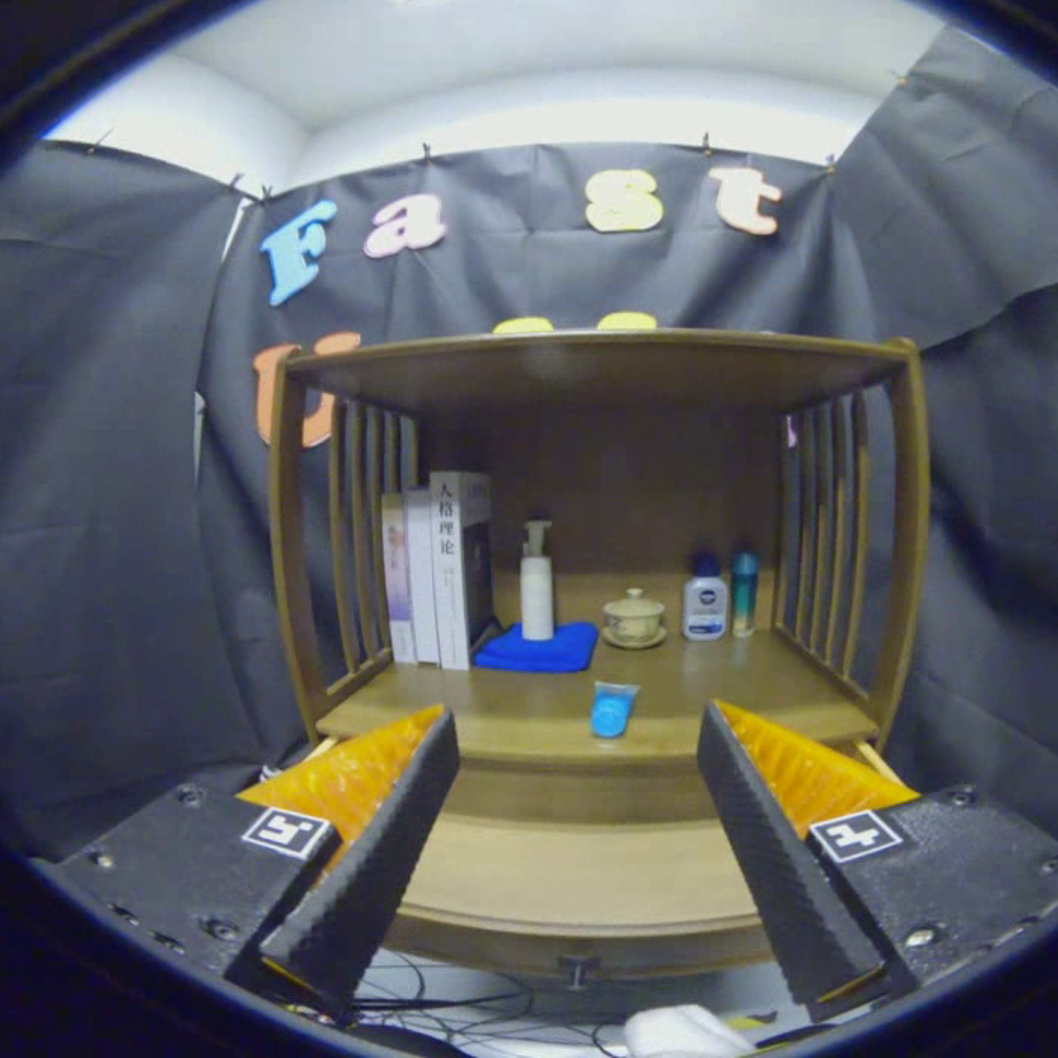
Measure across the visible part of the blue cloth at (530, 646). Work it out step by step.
True span ≈ 14.0 cm
Edge pixels: (484, 646), (594, 646)
Span in the image = 594 - 484 = 110 px
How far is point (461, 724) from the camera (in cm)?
40.9
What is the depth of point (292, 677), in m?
0.354
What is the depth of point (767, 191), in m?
0.970
